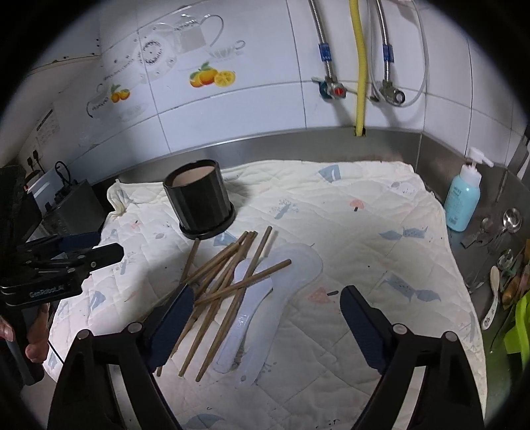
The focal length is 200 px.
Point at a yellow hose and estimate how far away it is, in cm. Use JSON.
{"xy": [363, 72], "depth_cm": 28.5}
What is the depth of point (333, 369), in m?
0.163
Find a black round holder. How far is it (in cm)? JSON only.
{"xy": [195, 190], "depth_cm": 29.4}
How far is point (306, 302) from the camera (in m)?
0.230
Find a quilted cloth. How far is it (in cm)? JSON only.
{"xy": [374, 226], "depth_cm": 30.3}
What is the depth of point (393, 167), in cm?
38.9
